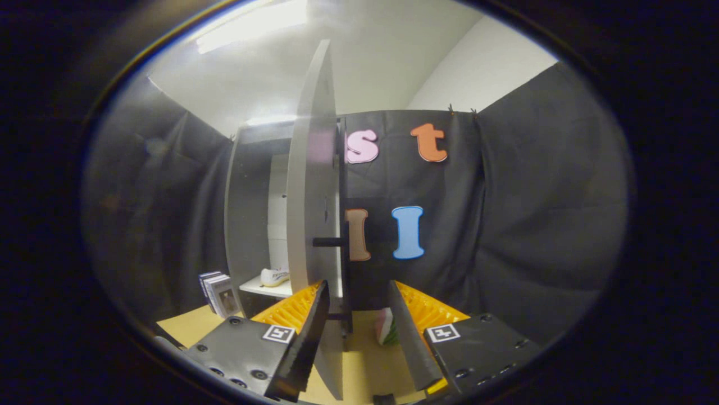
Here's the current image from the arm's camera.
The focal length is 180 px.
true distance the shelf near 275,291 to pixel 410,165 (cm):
86.5
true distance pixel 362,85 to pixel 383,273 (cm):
207.2
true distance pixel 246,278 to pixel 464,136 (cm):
129.1
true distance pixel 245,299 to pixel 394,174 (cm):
91.0
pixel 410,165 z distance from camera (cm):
89.3
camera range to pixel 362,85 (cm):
159.4
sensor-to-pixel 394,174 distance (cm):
89.3
